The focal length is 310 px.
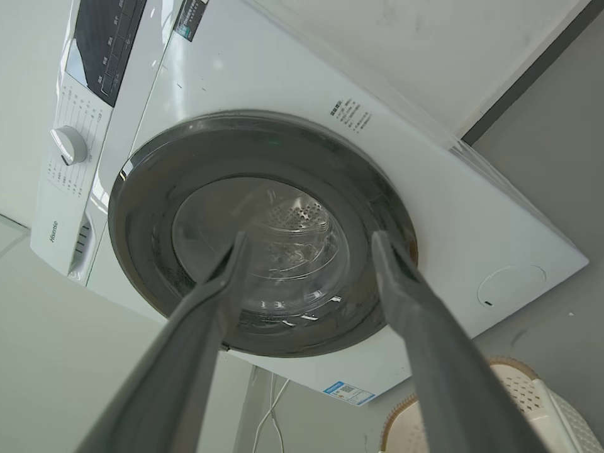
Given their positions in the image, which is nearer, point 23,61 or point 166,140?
point 166,140

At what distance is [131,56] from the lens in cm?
37.3

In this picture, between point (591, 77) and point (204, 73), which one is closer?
point (204, 73)

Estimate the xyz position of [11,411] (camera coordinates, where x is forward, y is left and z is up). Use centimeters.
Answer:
(94.1, 91.6, -58.5)

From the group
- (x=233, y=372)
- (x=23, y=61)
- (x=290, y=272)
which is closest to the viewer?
(x=290, y=272)

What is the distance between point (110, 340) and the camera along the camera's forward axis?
4.051 ft

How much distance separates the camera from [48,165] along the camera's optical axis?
19.10 inches

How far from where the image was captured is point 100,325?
4.086 feet

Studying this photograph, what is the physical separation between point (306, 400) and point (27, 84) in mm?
1505

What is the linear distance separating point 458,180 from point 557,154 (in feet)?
1.505

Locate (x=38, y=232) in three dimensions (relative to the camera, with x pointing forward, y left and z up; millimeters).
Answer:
(562, 483, -11)

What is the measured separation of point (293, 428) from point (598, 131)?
1.210 meters

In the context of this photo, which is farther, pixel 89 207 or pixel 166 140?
pixel 89 207

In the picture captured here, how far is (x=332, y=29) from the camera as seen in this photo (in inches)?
33.02

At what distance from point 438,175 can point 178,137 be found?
1.117 feet

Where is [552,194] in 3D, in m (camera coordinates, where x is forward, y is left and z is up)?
(0.645, -0.536, 0.069)

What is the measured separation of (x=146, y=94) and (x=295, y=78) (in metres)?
0.193

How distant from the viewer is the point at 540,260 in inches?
19.34

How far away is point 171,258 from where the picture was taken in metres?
0.546

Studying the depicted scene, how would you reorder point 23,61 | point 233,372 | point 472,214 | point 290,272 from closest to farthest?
point 472,214
point 290,272
point 23,61
point 233,372

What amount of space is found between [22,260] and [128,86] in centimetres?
127.9

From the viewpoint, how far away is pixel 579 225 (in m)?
0.565

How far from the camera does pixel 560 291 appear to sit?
21.18 inches
